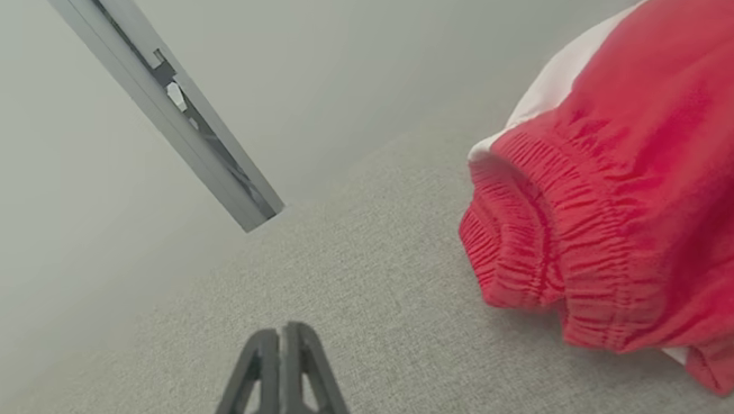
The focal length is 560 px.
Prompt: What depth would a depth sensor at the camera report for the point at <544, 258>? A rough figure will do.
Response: 232 millimetres.

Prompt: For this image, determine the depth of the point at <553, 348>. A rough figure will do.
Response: 235 millimetres.

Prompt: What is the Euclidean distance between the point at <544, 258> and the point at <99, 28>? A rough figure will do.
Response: 637 millimetres.

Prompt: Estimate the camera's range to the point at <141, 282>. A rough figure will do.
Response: 779 millimetres.

